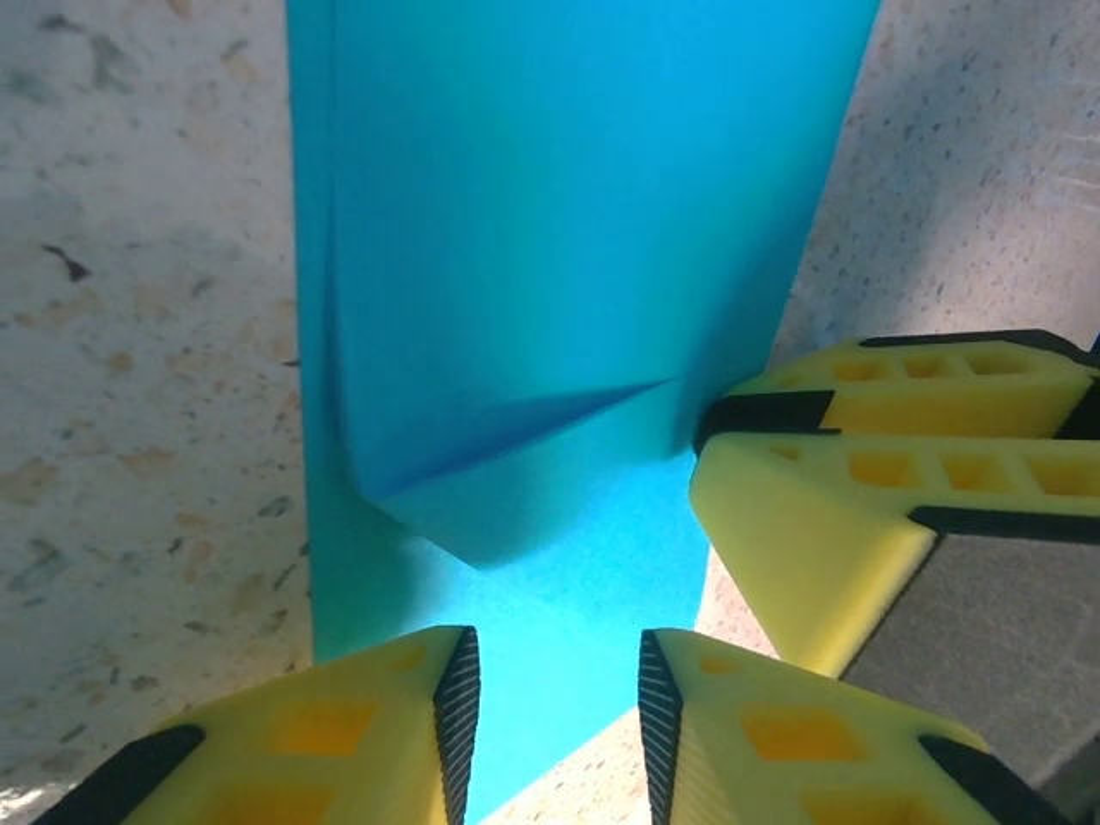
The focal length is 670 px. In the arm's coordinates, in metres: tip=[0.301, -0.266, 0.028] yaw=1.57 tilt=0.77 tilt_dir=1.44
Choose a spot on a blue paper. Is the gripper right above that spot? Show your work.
Blue paper: at (556, 198)
Spot straight below the gripper: (479, 587)
Error right in the picture ≈ 0.016 m
Error up in the picture ≈ 0.057 m
Picture right, in the arm's axes = (cos(yaw), sin(yaw)) = (cos(1.57), sin(1.57)) = (0.001, 1.000)
Picture up, in the arm's axes = (-sin(yaw), cos(yaw)) = (-1.000, 0.001)
Move = error right × picture right + error up × picture up = 0.016 × (0.001, 1.000) + 0.057 × (-1.000, 0.001) = (-0.057, 0.016) m
Goal = tip + move = (0.301, -0.266) + (-0.057, 0.016) = (0.244, -0.250) m
Length of the move = √((-0.057)² + 0.016²) = 0.059 m
Lined up (within 0.02 m)? 0.059 ≥ 0.02, so no
